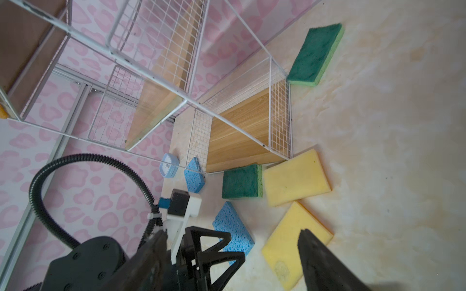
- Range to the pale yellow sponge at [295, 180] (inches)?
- In camera coordinates, the pale yellow sponge at [295, 180] has a depth of 11.9 in.
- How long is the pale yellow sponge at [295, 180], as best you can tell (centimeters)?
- From one end to the other, the pale yellow sponge at [295, 180] is roughly 11.6 cm.
